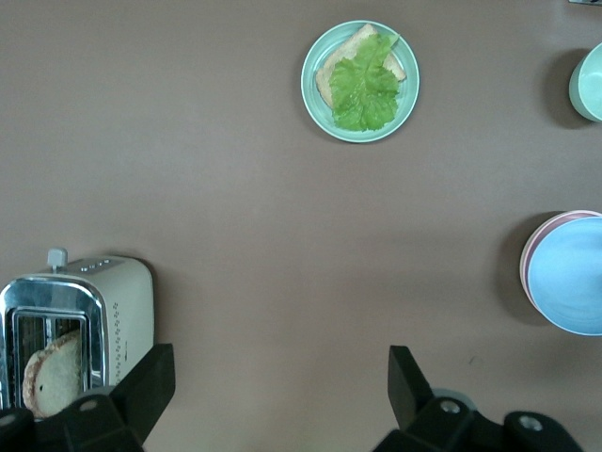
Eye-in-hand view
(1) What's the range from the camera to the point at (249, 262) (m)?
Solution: 0.666 meters
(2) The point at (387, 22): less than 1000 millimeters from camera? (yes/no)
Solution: yes
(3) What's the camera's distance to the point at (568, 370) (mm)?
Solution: 684 millimeters
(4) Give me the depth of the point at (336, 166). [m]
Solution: 0.646 meters
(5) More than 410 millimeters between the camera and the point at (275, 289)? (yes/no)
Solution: yes
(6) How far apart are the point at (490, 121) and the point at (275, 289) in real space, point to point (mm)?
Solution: 486 millimeters
